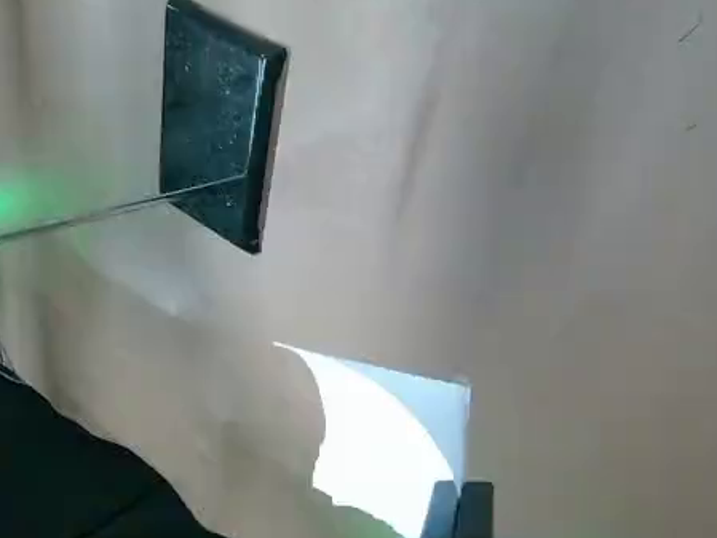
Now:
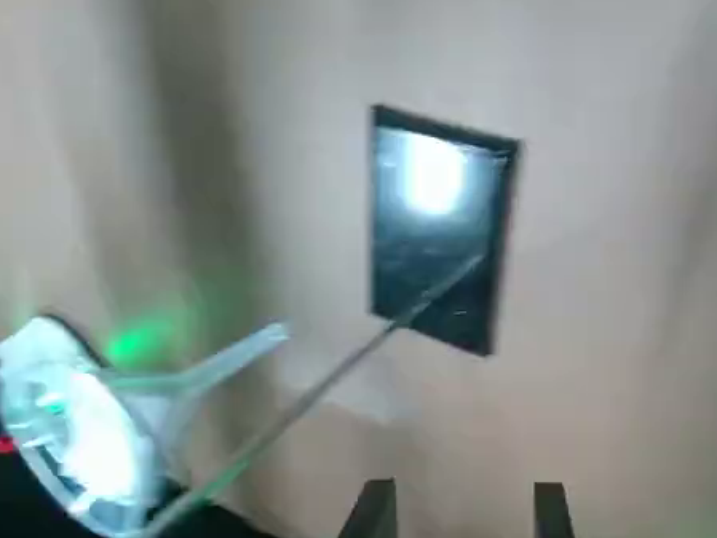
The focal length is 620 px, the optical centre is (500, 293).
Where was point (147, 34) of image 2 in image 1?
out of view
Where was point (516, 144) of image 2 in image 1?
[284, 50]
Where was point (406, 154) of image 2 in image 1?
[194, 46]
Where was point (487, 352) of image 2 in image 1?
[257, 249]
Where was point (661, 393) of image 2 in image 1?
[389, 308]
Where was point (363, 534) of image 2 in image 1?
on the gripper
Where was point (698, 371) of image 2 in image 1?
[417, 290]
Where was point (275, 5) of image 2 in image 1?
out of view
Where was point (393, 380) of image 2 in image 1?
[181, 270]
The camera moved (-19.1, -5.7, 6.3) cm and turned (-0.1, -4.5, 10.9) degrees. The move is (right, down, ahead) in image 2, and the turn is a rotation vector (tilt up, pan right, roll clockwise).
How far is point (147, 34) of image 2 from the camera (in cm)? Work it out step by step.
Same point in image 1: out of view, so can't triangulate
Depth by eye ~ 58.9 cm
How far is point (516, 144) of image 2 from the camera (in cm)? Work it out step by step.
Same point in image 1: (284, 50)
Lens distortion: small
Without the rotation = (284, 50) rotated by (0.1, 4.5, -10.9) degrees = (296, 95)
Disparity in x = 296 - 516 = -220 px
Pixels from centre = 296 - 500 = -204 px
Depth = (focal length * move right - pixels from centre * move ahead) / disparity = (620 * (-19.1) - (-204) * 6.3) / (-220) = (-11842 - (-1285.2)) / (-220) = -10556.8 / (-220) = 48.0 cm
